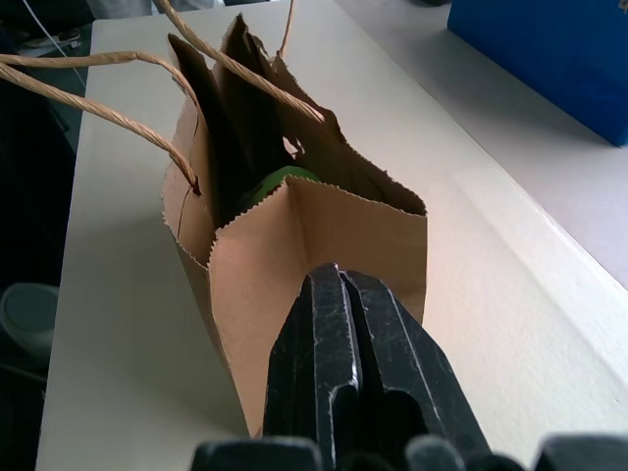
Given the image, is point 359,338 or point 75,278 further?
point 75,278

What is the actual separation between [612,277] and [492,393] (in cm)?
13.3

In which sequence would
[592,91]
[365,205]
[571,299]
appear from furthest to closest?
[592,91]
[571,299]
[365,205]

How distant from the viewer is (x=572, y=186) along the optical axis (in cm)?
33.2

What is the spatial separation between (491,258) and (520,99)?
0.788 feet

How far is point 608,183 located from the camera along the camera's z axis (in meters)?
0.335

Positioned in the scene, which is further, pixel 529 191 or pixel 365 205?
pixel 529 191

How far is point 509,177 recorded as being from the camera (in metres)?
0.340

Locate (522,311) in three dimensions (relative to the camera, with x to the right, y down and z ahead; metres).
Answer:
(0.140, 0.050, 0.252)

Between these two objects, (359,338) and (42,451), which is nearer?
(359,338)

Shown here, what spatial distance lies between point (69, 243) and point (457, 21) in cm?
54.0

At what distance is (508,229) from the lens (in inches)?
11.78

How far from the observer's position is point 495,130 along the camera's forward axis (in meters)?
0.388

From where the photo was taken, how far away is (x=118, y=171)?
33.5 centimetres

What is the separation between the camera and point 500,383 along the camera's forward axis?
0.222 meters

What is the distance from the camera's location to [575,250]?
28.4 cm

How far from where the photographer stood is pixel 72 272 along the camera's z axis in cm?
26.3

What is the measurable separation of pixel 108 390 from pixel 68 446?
1.20 inches

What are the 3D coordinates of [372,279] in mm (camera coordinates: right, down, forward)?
(13, 9, 81)

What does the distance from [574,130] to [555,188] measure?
102 millimetres

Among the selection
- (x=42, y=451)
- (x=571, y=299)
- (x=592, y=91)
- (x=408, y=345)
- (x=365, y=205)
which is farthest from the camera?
(x=592, y=91)

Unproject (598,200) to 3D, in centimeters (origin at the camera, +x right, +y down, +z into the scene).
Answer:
(24.2, -3.0, 32.0)

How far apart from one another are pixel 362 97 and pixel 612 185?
0.254 m
